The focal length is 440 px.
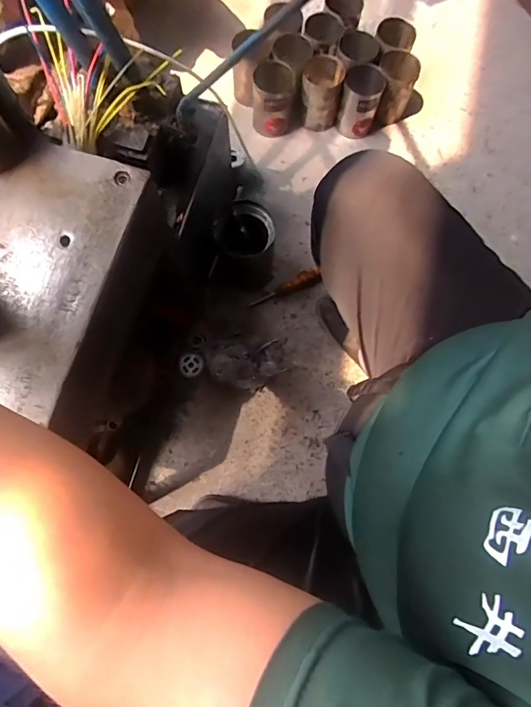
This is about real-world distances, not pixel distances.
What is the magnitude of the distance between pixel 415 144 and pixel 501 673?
1143 mm

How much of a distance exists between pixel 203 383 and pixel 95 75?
21.65 inches

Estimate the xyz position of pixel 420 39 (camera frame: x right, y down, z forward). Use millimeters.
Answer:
(427, -865, 1216)

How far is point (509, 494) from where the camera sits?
0.247 m

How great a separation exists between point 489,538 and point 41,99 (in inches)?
31.67

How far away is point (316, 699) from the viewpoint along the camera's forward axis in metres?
0.179

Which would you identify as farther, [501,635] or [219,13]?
[219,13]

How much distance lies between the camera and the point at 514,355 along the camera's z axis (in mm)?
345

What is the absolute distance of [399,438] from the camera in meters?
0.390

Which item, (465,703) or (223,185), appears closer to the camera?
(465,703)

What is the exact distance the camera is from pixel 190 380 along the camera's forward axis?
0.917 m

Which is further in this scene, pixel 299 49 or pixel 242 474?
pixel 299 49

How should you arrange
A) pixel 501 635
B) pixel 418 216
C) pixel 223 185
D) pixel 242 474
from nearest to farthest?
1. pixel 501 635
2. pixel 418 216
3. pixel 242 474
4. pixel 223 185

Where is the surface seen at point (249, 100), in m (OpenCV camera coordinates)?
(-0.038, -0.616, 1.077)

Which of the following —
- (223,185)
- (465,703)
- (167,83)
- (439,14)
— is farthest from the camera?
(439,14)

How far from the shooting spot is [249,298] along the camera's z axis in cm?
95.8

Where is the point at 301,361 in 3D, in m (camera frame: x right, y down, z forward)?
(0.076, 0.016, 0.936)

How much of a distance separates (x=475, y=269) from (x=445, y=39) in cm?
103.9

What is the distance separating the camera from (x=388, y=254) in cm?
50.6

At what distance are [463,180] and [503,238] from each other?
6.63 inches

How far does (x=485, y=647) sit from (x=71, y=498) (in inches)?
8.39

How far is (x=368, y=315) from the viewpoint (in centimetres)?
53.4

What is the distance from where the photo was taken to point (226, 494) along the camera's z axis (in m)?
0.860
